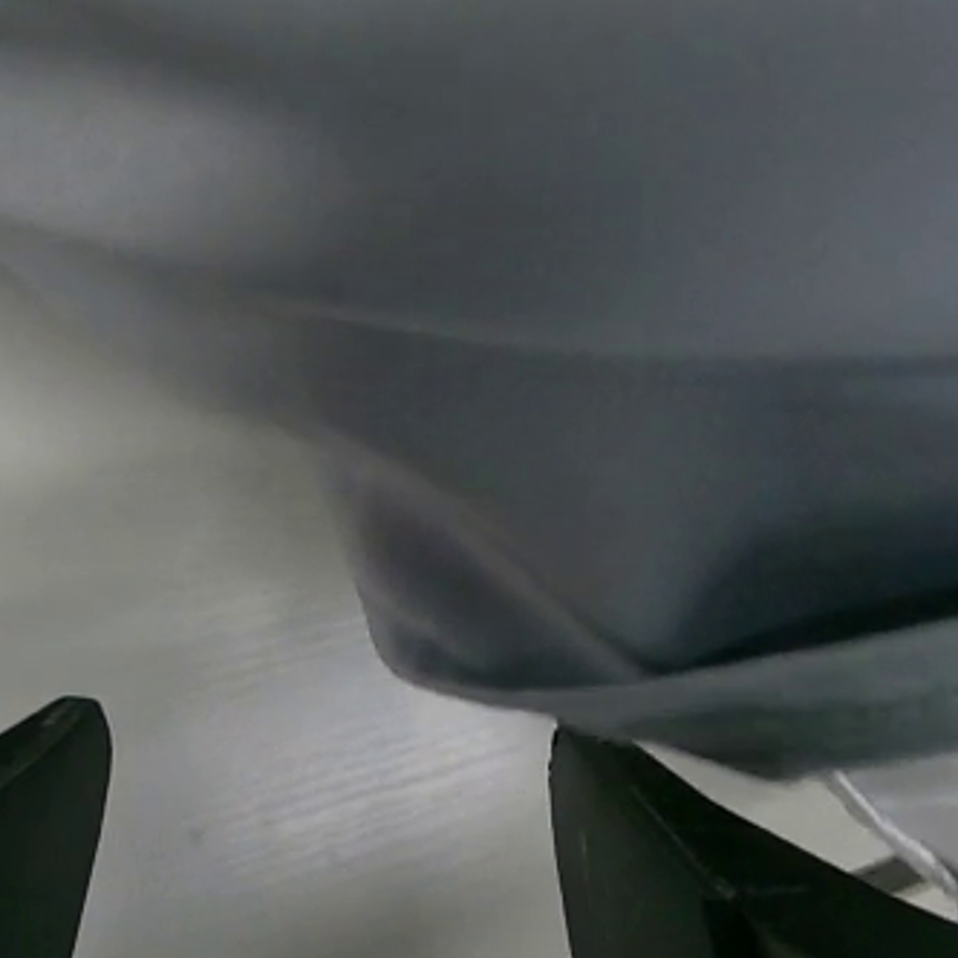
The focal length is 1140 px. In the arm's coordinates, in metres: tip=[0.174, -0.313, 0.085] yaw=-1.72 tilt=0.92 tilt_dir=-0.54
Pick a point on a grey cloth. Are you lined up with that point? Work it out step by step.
Grey cloth: at (760, 301)
Spot straight below the gripper: (165, 675)
Gap right in the picture ≈ 0.029 m
Gap up in the picture ≈ 0.051 m
Picture right, in the arm's axes = (cos(yaw), sin(yaw)) = (cos(-1.72), sin(-1.72)) = (-0.149, -0.989)
Picture up, in the arm's axes = (-sin(yaw), cos(yaw)) = (0.989, -0.149)
Move = gap right × picture right + gap up × picture up = 0.029 × (-0.149, -0.989) + 0.051 × (0.989, -0.149) = (0.046, -0.036) m
New position = tip + move = (0.174, -0.313) + (0.046, -0.036) = (0.220, -0.349) m
Distance to move = √(0.046² + (-0.036)²) = 0.058 m
Lined up (within 0.02 m)? 0.058 ≥ 0.02, so no
